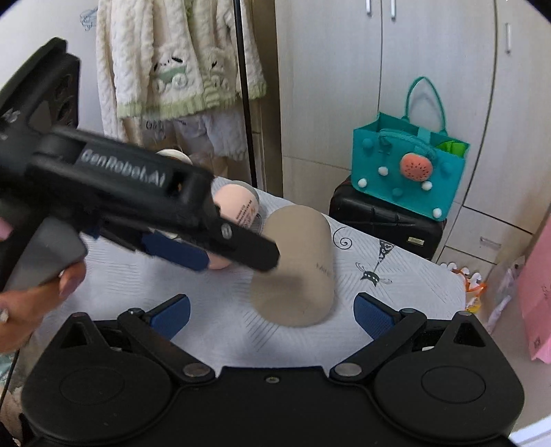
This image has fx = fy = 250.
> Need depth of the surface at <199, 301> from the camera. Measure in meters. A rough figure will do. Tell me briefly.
Around 0.27 m.
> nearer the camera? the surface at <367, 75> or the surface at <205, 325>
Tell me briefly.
The surface at <205, 325> is nearer.
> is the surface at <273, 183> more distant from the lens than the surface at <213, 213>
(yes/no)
yes
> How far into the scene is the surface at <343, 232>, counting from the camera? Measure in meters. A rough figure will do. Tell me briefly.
About 0.33 m.
